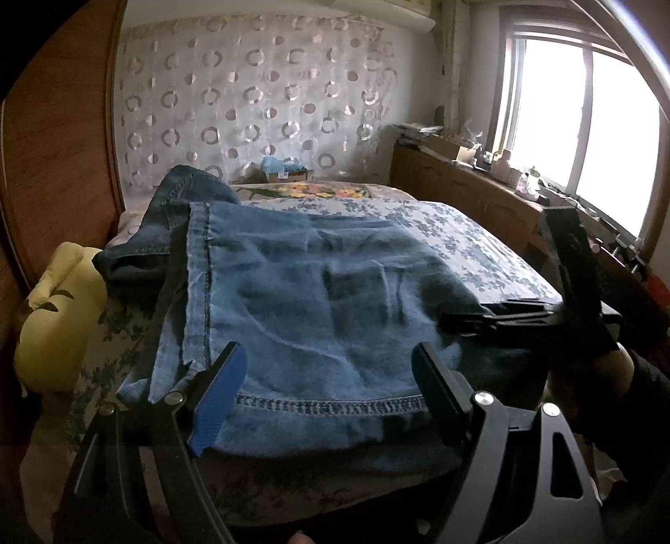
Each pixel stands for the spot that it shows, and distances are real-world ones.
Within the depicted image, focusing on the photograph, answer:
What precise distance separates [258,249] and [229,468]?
169 millimetres

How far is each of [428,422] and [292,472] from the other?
3.52 inches

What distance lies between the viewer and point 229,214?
223mm

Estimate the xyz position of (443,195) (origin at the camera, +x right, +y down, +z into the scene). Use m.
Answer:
(0.827, -0.632, 1.661)

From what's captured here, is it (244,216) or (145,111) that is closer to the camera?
(244,216)

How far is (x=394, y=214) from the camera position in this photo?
0.485m

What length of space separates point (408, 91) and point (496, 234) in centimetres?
146.8

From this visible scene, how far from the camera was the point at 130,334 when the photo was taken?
197 mm

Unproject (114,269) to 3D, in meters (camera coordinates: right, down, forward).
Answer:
(-0.226, -0.015, 0.207)

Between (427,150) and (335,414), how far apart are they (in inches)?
82.14

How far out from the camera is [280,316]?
0.594 ft

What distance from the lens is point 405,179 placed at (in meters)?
2.012

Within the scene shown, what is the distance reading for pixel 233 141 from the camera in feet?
5.417

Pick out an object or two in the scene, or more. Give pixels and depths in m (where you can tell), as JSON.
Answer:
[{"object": "wooden wardrobe", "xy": [59, 138]}, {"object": "yellow cushion", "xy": [55, 318]}, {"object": "low wooden cabinet", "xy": [461, 184], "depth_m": 1.484}, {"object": "bright window", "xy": [586, 121]}, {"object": "floral bed sheet", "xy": [473, 243], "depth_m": 0.436}, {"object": "small box", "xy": [285, 168], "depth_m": 1.827}]

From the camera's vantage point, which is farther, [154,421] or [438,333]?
[438,333]

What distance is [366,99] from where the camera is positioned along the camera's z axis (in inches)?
67.02

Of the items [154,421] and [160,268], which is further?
[160,268]

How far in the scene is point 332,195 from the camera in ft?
4.210
